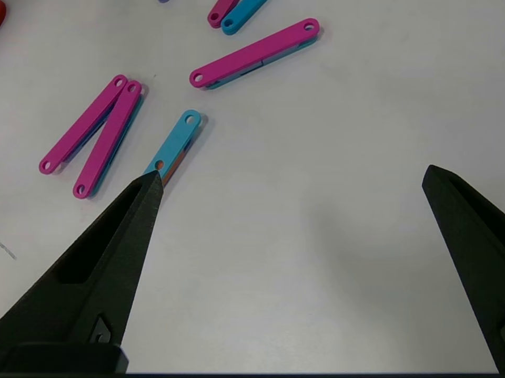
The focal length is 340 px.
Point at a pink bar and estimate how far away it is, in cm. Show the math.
Pixel: (295, 34)
Endpoints: (190, 83), (319, 24)
Size in the image = sqrt((319 - 190)**2 + (83 - 24)**2) = 142 px
True size ~ 13.0 cm
Depth = focal length * true size / size in the image = 340 * 13.0 / 142 = 31.1 cm
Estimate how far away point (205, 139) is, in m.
0.316
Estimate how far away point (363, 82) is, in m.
0.292
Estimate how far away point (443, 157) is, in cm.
25.6
